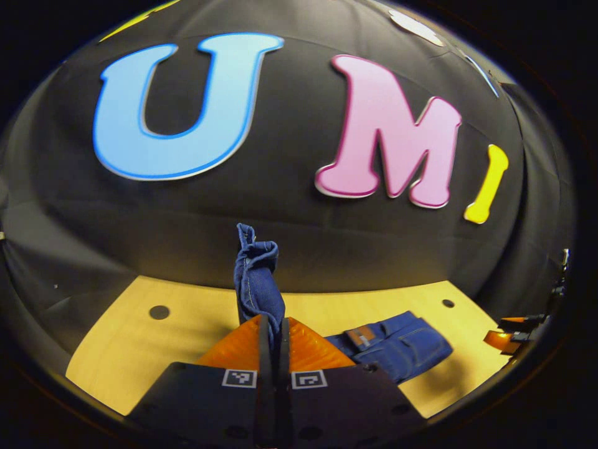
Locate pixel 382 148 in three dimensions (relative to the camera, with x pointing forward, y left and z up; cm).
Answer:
(24.6, -12.1, 12.1)

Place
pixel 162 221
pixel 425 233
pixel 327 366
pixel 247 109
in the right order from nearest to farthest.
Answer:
pixel 327 366 < pixel 247 109 < pixel 162 221 < pixel 425 233

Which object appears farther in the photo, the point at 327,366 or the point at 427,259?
the point at 427,259

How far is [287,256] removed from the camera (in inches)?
13.25

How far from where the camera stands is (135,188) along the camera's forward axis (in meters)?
0.219

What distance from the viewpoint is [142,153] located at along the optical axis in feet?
0.618

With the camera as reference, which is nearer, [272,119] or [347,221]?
[272,119]

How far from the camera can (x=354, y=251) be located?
347 mm

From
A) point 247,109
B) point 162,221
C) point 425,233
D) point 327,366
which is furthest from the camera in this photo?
point 425,233

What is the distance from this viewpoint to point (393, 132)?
0.234 meters

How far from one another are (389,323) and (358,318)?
0.262 feet

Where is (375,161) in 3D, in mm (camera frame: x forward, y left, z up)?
(255, -110, 100)

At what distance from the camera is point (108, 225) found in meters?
0.245

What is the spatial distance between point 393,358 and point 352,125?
467 mm

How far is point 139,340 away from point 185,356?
0.347ft

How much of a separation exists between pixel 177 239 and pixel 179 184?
0.115 meters

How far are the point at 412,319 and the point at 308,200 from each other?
0.441 meters

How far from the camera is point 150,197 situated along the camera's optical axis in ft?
0.759

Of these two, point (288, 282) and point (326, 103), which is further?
point (288, 282)

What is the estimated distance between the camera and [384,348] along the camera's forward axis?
0.307m

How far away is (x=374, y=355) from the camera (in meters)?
0.292

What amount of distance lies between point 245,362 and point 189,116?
27.4cm

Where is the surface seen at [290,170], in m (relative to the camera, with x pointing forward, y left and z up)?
(0.244, 0.010, 0.077)
